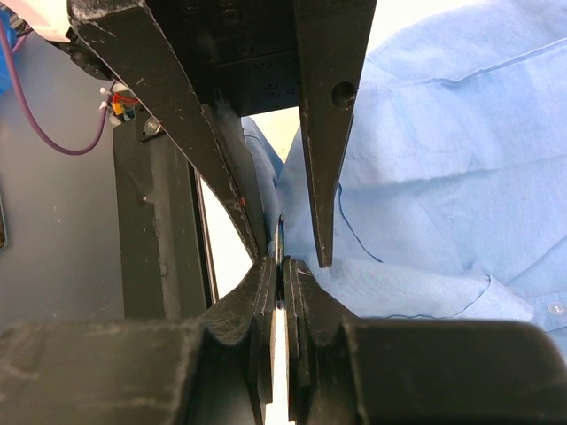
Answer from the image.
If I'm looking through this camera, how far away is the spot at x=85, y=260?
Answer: about 51.7cm
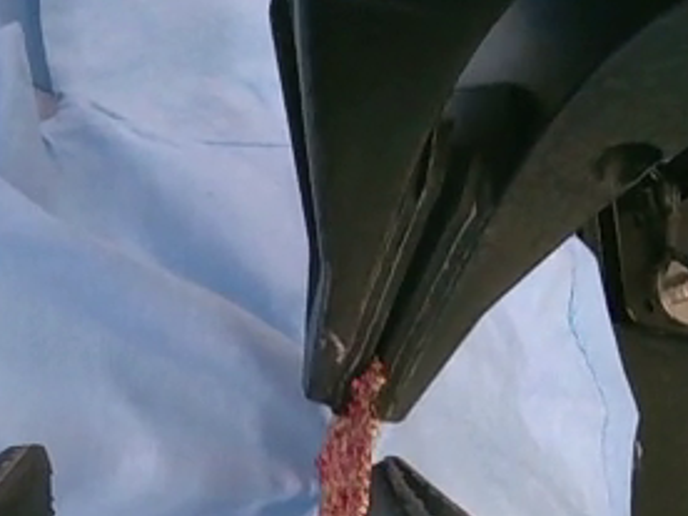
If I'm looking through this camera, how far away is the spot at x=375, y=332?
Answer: about 16.7cm
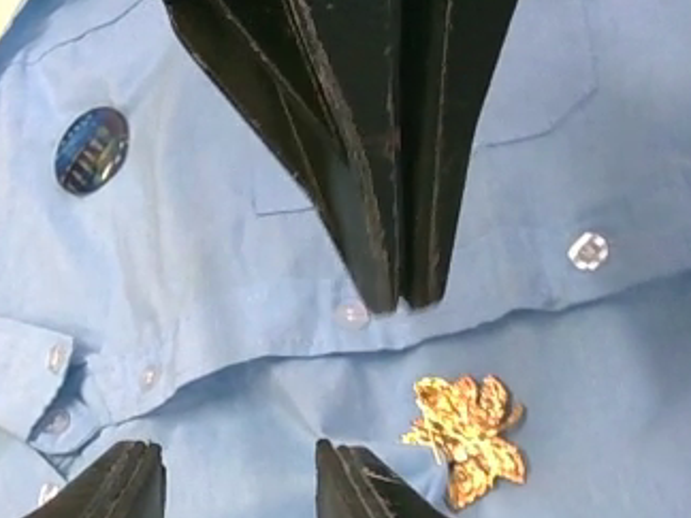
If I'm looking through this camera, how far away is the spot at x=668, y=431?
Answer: about 24.2cm
